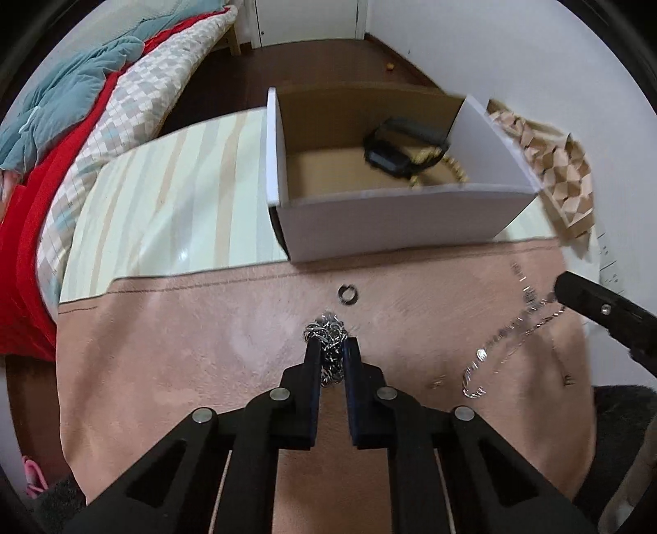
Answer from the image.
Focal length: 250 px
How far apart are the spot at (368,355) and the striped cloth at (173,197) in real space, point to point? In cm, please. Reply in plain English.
Around 21.2 centimeters.
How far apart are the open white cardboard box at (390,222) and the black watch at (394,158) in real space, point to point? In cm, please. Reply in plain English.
Around 9.8 centimeters.
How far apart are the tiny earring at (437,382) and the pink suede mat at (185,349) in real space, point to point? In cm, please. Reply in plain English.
Around 17.8 centimeters.
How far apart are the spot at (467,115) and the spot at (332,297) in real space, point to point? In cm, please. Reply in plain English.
Around 20.6 centimeters.
